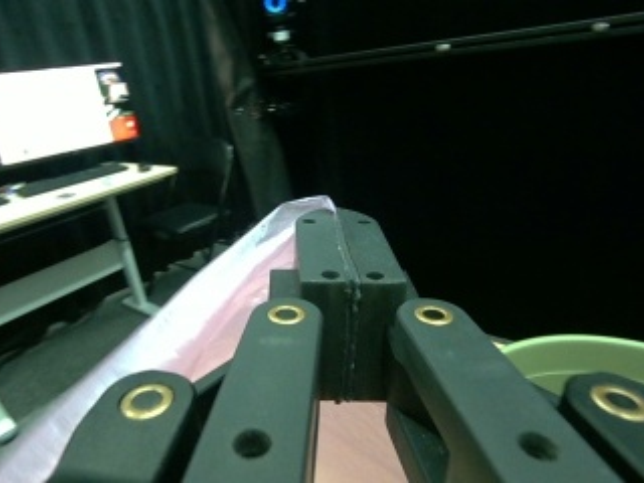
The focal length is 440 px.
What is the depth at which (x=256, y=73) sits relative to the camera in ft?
4.948

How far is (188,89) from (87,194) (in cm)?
124.4

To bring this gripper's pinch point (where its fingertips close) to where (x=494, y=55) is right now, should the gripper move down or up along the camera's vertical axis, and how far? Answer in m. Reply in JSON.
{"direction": "up", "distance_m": 0.454}

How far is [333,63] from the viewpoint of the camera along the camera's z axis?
4.404 feet

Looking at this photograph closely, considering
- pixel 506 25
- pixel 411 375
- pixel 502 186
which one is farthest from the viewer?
pixel 502 186

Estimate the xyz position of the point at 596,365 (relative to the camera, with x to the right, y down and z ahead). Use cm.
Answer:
(22.0, 10.0, 36.1)

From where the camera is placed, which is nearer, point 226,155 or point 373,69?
point 373,69

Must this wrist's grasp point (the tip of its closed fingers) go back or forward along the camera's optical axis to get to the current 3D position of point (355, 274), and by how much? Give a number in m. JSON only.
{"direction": "back", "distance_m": 0.025}

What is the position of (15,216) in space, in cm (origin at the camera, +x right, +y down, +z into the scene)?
(-100.9, -8.3, 137.2)

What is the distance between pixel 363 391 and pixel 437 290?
1423 mm

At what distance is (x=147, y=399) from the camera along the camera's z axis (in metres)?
0.057

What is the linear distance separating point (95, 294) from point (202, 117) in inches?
47.55

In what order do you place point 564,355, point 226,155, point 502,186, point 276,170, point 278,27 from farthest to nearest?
point 226,155 > point 276,170 > point 278,27 > point 502,186 > point 564,355

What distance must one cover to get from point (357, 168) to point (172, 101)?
59.14 inches

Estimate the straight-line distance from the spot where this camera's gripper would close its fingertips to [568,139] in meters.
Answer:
1.127

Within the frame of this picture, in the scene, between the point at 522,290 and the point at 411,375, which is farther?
the point at 522,290

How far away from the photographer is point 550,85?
3.387ft

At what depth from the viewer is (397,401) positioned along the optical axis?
80mm

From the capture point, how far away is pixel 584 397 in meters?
0.059

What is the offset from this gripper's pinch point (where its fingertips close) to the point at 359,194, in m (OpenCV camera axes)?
(0.123, -0.166, 1.414)

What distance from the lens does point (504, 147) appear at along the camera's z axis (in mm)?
1151

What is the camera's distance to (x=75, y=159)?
1925 millimetres

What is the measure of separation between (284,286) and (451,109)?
48.05 inches

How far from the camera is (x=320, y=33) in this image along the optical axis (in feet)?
4.518

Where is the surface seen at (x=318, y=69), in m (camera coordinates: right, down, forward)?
(-0.011, -0.546, 1.385)

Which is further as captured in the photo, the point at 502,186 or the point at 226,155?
the point at 226,155
